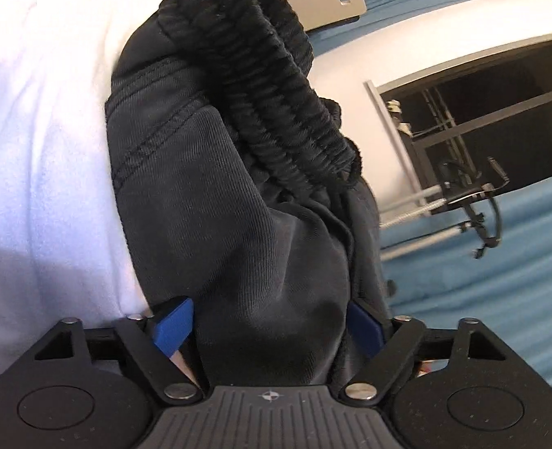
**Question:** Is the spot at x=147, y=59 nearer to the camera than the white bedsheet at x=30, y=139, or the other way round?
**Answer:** the white bedsheet at x=30, y=139

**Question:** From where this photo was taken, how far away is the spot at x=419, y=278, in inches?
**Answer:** about 50.3 in

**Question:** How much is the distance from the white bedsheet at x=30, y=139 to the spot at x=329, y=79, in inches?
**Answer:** about 62.0 in

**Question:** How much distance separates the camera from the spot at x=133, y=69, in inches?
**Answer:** about 4.8 in

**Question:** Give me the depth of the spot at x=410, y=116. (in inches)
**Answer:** about 55.9 in

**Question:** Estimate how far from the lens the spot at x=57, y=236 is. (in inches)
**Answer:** about 3.7 in

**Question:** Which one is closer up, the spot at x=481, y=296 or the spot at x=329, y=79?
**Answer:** the spot at x=481, y=296

